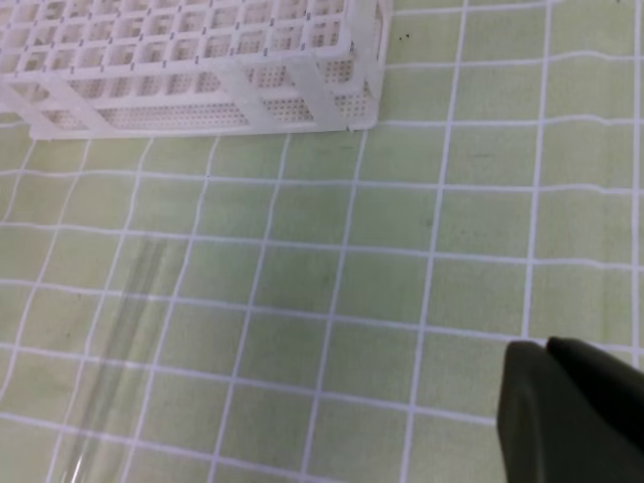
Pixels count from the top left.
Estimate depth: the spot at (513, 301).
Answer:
11.6 in
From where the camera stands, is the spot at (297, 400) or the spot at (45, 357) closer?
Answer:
The spot at (297, 400)
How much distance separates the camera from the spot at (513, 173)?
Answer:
12.5 in
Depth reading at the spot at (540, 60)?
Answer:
13.3 in
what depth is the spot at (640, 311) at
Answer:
10.9 in
